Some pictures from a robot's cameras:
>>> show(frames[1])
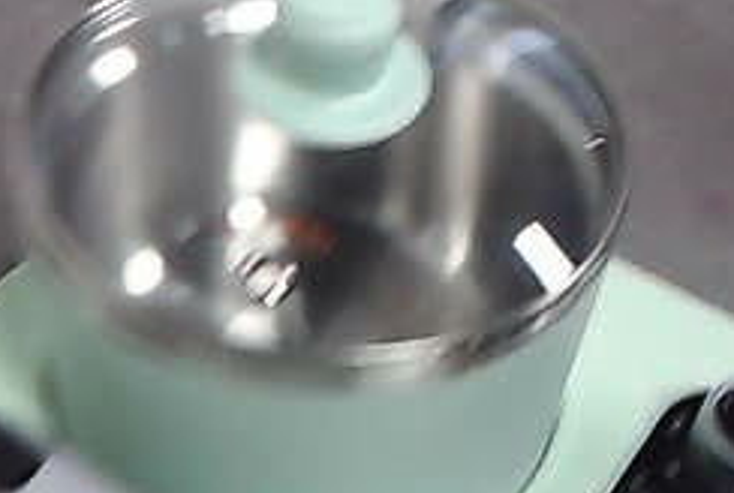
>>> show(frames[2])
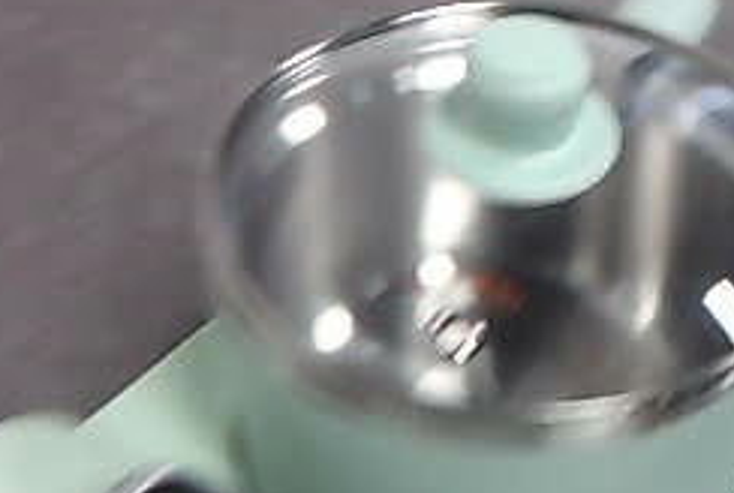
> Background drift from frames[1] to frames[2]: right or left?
right
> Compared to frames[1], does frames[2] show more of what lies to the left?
yes
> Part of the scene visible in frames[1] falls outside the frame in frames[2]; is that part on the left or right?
right
